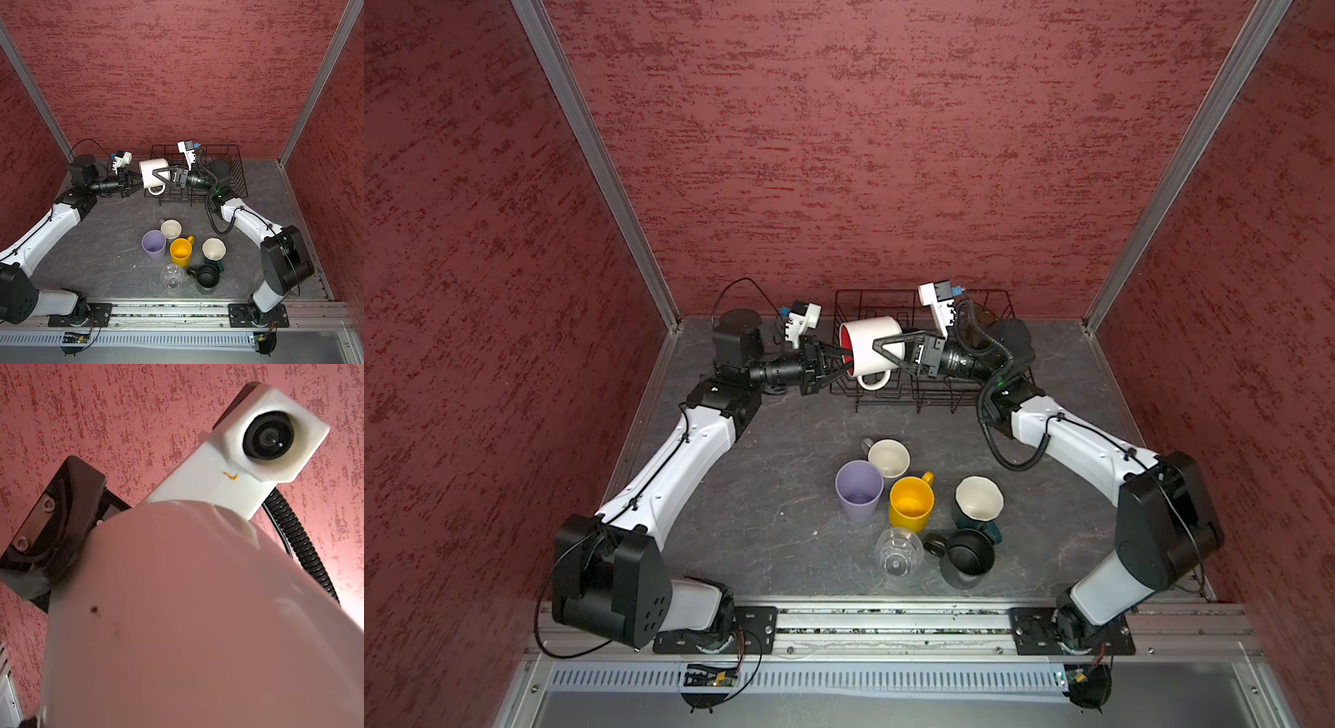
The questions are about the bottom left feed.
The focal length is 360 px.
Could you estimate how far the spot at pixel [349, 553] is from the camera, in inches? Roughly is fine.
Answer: about 34 in
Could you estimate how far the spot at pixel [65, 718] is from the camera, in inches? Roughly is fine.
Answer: about 3 in
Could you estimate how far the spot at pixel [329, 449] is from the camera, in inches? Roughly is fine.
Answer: about 31 in
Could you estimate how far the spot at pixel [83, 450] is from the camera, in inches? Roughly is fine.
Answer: about 28 in
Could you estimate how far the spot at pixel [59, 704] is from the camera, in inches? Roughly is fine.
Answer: about 3 in
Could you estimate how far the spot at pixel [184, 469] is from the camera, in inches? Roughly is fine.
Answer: about 7 in
